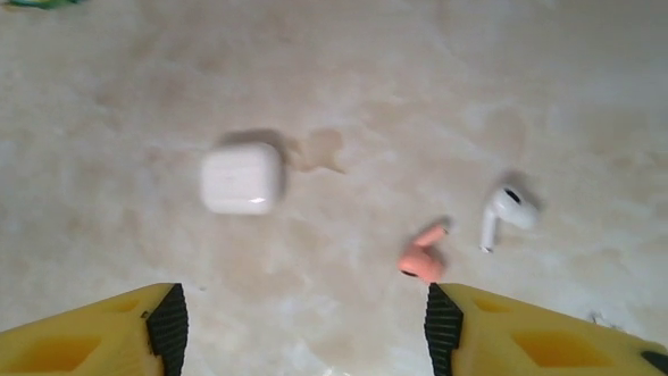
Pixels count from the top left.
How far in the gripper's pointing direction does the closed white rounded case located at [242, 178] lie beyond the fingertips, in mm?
167 mm

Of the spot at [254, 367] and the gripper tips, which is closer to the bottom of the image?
the spot at [254, 367]

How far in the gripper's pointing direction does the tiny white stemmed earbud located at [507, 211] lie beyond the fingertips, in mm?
99 mm

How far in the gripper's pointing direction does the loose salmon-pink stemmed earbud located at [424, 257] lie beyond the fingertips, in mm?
104 mm

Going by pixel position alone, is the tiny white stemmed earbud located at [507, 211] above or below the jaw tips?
above

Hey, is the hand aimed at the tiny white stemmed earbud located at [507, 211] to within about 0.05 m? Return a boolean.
false

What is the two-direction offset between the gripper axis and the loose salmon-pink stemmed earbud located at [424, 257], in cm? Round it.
right 6 cm; down 8 cm

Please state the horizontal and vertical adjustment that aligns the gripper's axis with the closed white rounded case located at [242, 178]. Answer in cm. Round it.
left 4 cm; down 7 cm

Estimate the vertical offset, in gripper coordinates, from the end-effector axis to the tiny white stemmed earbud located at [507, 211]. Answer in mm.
down 47 mm

